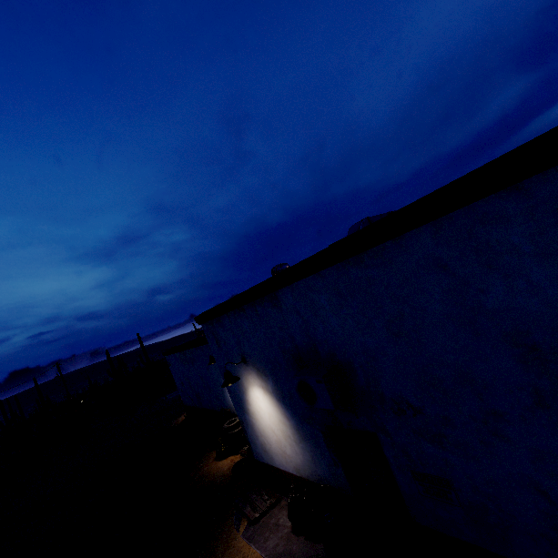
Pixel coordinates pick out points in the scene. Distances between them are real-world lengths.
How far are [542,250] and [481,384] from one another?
1.52 m

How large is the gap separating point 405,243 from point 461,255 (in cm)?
58

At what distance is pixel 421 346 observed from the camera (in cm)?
348

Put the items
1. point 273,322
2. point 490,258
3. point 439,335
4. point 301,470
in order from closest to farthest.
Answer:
point 490,258
point 439,335
point 273,322
point 301,470

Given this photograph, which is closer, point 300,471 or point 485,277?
point 485,277

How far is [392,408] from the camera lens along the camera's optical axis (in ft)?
13.2

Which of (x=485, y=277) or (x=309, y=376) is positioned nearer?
(x=485, y=277)

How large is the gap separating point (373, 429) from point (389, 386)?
925 mm

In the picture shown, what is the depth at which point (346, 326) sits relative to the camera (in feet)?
14.0

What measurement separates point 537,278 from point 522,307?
11.7 inches

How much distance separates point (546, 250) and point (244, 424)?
763cm

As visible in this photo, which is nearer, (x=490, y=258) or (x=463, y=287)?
(x=490, y=258)

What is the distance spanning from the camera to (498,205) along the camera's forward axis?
2.58m

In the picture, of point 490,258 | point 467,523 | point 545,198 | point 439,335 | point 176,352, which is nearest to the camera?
point 545,198

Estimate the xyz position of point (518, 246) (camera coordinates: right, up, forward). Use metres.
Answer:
(2.12, 0.29, 2.55)

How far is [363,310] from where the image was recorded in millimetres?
3969

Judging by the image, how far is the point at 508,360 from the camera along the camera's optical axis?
2833 mm

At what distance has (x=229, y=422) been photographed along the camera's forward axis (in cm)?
1138

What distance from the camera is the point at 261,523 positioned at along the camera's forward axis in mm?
6642

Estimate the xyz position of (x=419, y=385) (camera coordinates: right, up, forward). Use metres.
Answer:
(1.78, -1.35, 3.64)

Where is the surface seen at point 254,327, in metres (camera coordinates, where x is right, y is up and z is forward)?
(-0.52, -1.03, 6.18)

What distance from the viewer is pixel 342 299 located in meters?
4.19

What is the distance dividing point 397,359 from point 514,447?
55.4 inches
